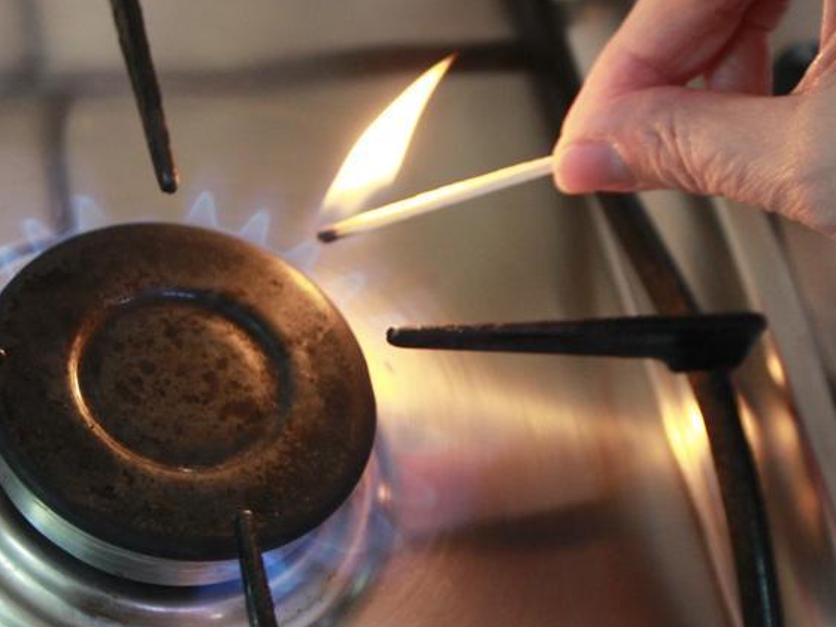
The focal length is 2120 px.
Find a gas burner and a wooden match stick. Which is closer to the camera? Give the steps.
Gas burner: pixel (120, 579), depth ≈ 36.3 cm
Wooden match stick: pixel (439, 197), depth ≈ 40.1 cm
Comparison: 36.3 < 40.1
Closer: gas burner
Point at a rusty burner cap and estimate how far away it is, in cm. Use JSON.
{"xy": [172, 396], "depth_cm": 36.5}
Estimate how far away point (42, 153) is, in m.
0.401
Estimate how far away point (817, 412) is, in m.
0.411
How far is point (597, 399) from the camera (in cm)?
41.5
